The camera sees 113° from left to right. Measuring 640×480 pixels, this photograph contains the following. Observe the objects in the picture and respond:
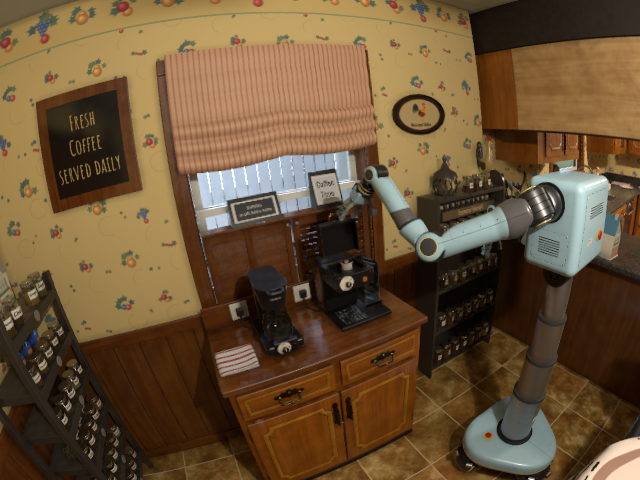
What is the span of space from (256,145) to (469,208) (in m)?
1.337

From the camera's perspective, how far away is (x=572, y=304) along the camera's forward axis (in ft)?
5.611

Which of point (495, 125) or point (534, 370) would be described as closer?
point (534, 370)

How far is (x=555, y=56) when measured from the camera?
131.7 cm

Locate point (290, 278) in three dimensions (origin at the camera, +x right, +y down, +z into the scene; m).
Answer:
(-0.151, 0.196, 1.639)

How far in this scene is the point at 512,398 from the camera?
1.160 metres

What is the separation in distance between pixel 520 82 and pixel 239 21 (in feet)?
5.533

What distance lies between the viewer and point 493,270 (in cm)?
211.2

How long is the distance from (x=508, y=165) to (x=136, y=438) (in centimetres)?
339.9

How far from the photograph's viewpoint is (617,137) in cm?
112.9

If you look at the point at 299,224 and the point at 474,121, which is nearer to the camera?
the point at 299,224

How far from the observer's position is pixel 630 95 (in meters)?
0.983

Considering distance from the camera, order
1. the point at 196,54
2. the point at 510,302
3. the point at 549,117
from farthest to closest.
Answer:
the point at 510,302 > the point at 549,117 > the point at 196,54

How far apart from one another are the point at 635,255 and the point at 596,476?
5.875 ft

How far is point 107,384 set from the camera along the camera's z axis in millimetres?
1328

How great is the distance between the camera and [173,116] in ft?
3.809

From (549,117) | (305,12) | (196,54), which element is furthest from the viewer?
(549,117)

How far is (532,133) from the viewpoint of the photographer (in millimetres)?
1918

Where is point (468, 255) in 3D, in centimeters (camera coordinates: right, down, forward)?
(104.9, 10.9, 212.2)

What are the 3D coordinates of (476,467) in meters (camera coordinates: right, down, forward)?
(0.787, 1.145, 1.213)

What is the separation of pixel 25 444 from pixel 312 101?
192.4 cm

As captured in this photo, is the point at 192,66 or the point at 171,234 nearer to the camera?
the point at 192,66

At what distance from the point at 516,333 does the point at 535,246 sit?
5.821 ft
